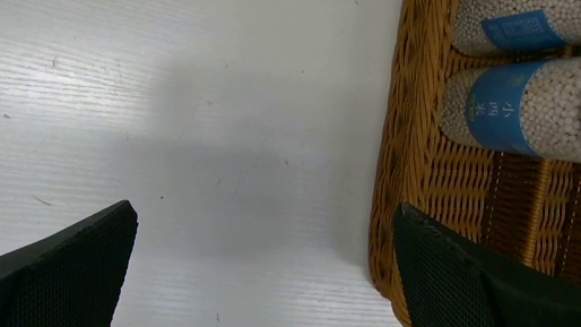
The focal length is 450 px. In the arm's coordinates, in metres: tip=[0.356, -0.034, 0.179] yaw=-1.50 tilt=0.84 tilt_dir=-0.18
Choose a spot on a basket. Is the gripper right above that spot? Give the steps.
Basket: pixel (564, 218)
Spot straight below the gripper: (209, 163)
Error right in the picture ~ 0.304 m
Error up in the picture ~ -0.053 m
Picture right, in the arm's axes = (cos(yaw), sin(yaw)) = (cos(-1.50), sin(-1.50)) = (0.071, -0.997)
Picture up, in the arm's axes = (-sin(yaw), cos(yaw)) = (0.997, 0.071)
Move = error right * picture right + error up * picture up = 0.304 * (0.071, -0.997) + (-0.053) * (0.997, 0.071) = (-0.031, -0.307) m
Goal = tip + move = (0.356, -0.034) + (-0.031, -0.307) = (0.325, -0.341) m
Length of the move = sqrt((-0.031)**2 + (-0.307)**2) = 0.309 m
Lined up (within 0.02 m)? 0.309 >= 0.02, so no
